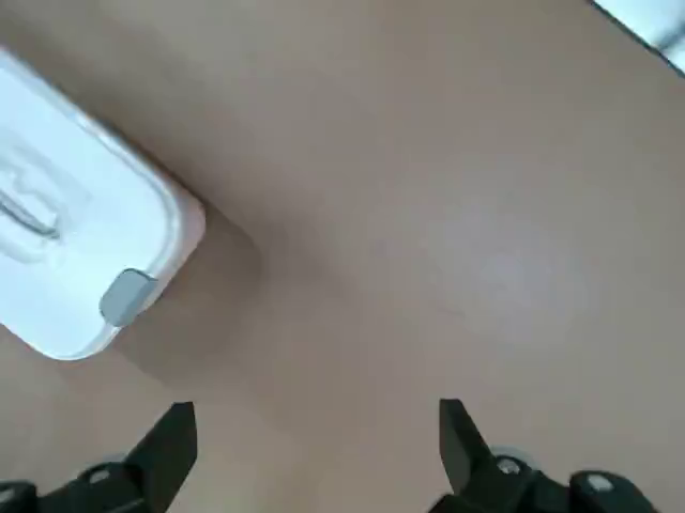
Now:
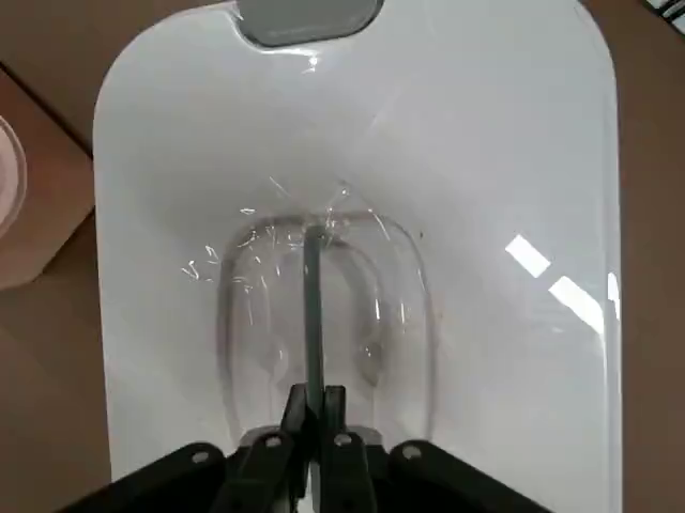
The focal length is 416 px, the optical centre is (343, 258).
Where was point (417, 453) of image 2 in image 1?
on the gripper
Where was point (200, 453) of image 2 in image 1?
on the gripper
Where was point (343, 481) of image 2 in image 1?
on the gripper
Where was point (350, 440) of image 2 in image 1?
on the gripper
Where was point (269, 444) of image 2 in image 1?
on the gripper
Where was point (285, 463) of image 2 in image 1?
on the gripper
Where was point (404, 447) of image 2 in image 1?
on the gripper
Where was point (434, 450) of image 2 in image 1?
on the gripper
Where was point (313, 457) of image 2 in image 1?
on the gripper
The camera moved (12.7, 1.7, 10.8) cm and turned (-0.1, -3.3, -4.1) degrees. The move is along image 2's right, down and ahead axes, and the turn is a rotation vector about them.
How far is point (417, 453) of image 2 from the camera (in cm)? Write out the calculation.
In image 1: it moves with the camera, so can't triangulate
Depth by eye ≈ 10.0 cm
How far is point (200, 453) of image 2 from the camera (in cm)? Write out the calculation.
In image 1: it moves with the camera, so can't triangulate
Depth by eye ≈ 10.3 cm
